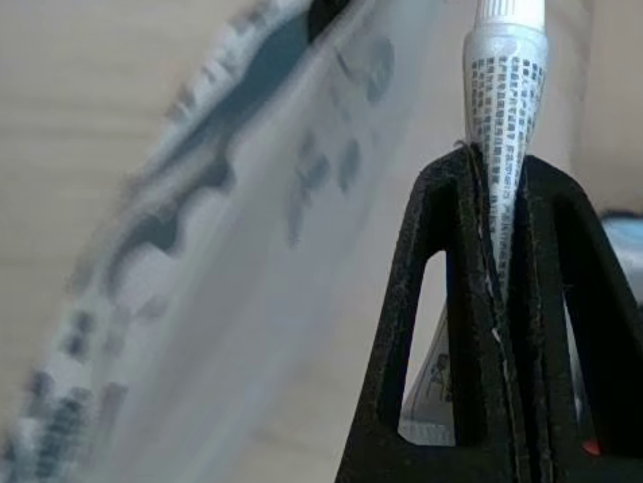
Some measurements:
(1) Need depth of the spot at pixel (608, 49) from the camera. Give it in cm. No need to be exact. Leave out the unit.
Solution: 107
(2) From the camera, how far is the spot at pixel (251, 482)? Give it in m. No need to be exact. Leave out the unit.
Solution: 0.25
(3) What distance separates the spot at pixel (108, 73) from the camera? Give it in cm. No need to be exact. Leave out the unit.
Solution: 28
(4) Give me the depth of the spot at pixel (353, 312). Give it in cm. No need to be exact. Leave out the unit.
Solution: 26
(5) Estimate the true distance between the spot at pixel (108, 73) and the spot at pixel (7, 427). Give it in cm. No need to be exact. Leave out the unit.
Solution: 11
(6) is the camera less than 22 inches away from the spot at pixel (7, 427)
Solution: yes
